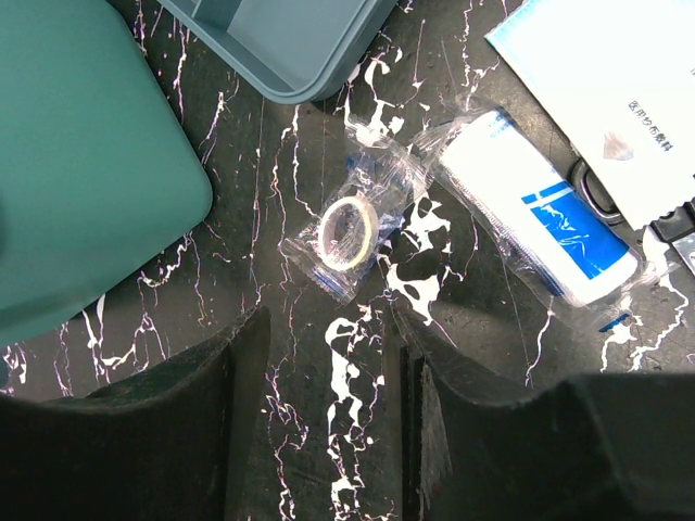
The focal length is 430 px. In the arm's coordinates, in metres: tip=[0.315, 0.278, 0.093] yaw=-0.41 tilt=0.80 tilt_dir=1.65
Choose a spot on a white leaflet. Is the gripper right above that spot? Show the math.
White leaflet: pixel (608, 76)
Spot straight below the gripper: (394, 270)
Offset right in the image: about 0.084 m
Offset up in the image: about 0.085 m
Image right, in the arm's axes = (cos(yaw), sin(yaw)) = (cos(-0.41), sin(-0.41)) = (0.917, -0.399)
Image up, in the arm's axes = (-sin(yaw), cos(yaw)) = (0.399, 0.917)
Move = offset right * image right + offset up * image up = 0.084 * (0.917, -0.399) + 0.085 * (0.399, 0.917) = (0.111, 0.044) m
New position = tip + move = (0.315, 0.278) + (0.111, 0.044) = (0.426, 0.322) m
Distance to move = sqrt(0.111^2 + 0.044^2) = 0.119 m
Lined up (within 0.02 m)? 0.119 >= 0.02, so no
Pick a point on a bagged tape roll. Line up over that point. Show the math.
Bagged tape roll: pixel (348, 233)
Spot straight below the gripper: (394, 270)
Offset right in the image: about -0.020 m
Offset up in the image: about 0.019 m
Image right, in the arm's axes = (cos(yaw), sin(yaw)) = (cos(-0.41), sin(-0.41)) = (0.917, -0.399)
Image up, in the arm's axes = (-sin(yaw), cos(yaw)) = (0.399, 0.917)
Move = offset right * image right + offset up * image up = -0.020 * (0.917, -0.399) + 0.019 * (0.399, 0.917) = (-0.011, 0.025) m
New position = tip + move = (0.315, 0.278) + (-0.011, 0.025) = (0.304, 0.303) m
Distance to move = sqrt((-0.011)^2 + 0.025^2) = 0.027 m
Lined up already (within 0.02 m)? 0.027 >= 0.02, so no
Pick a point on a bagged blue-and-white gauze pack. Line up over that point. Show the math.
Bagged blue-and-white gauze pack: pixel (532, 223)
Spot straight below the gripper: (394, 270)
Offset right in the image: about 0.063 m
Offset up in the image: about 0.031 m
Image right, in the arm's axes = (cos(yaw), sin(yaw)) = (cos(-0.41), sin(-0.41)) = (0.917, -0.399)
Image up, in the arm's axes = (-sin(yaw), cos(yaw)) = (0.399, 0.917)
Move = offset right * image right + offset up * image up = 0.063 * (0.917, -0.399) + 0.031 * (0.399, 0.917) = (0.070, 0.003) m
New position = tip + move = (0.315, 0.278) + (0.070, 0.003) = (0.385, 0.281) m
Distance to move = sqrt(0.070^2 + 0.003^2) = 0.070 m
Lined up already (within 0.02 m)? 0.070 >= 0.02, so no
